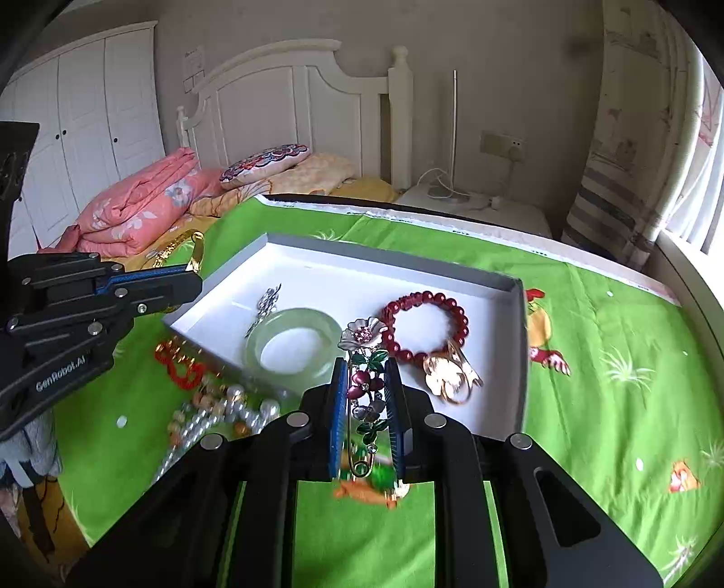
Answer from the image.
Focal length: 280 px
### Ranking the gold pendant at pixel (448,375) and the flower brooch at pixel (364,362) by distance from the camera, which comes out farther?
gold pendant

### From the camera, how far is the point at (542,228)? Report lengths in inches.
28.5

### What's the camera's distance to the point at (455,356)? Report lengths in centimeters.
19.2

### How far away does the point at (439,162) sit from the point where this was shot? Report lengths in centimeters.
94.0

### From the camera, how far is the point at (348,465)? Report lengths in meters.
0.146

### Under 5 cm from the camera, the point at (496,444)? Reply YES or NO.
NO

